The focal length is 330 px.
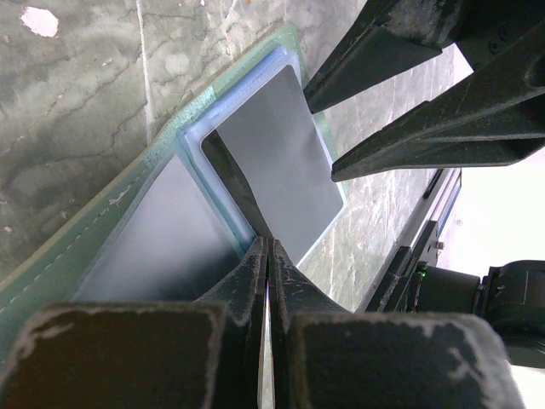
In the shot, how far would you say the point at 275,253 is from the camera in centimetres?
12.2

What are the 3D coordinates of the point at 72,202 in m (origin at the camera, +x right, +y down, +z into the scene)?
(-0.055, -0.001, 0.091)

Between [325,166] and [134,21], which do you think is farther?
[325,166]

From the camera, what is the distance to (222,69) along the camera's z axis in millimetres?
128

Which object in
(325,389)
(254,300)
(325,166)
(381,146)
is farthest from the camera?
(325,166)

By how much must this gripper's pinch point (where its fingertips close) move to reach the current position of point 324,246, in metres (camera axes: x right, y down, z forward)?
(0.032, 0.006, 0.060)

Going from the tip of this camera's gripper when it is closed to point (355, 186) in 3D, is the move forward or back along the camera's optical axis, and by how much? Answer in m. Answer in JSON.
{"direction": "forward", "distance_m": 0.086}

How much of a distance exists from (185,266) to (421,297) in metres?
0.297

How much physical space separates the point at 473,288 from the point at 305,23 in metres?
0.293

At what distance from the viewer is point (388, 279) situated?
0.328 meters

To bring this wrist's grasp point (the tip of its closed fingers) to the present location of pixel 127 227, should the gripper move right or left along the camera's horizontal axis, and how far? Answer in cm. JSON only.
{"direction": "left", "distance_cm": 4.5}

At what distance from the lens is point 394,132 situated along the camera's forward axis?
0.119 meters

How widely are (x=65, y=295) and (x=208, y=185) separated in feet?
0.185

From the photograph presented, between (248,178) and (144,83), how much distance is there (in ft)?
0.166

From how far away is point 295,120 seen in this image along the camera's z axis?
0.153m

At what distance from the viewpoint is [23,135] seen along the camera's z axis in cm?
8.1

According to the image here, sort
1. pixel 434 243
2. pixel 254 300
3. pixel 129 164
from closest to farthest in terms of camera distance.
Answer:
pixel 254 300 → pixel 129 164 → pixel 434 243

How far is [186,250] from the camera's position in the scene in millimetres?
117

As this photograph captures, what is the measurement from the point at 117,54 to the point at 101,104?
0.62 inches

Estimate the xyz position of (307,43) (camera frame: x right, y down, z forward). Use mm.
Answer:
(19, -84, 170)

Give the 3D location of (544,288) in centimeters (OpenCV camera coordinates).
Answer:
(23.7, 7.1, 28.6)

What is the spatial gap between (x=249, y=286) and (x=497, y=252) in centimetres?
66.5

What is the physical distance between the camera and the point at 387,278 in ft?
1.079

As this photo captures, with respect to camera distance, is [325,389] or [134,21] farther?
[134,21]

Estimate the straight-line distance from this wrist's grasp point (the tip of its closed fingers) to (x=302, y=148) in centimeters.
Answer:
5.0

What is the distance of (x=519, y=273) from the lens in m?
0.300
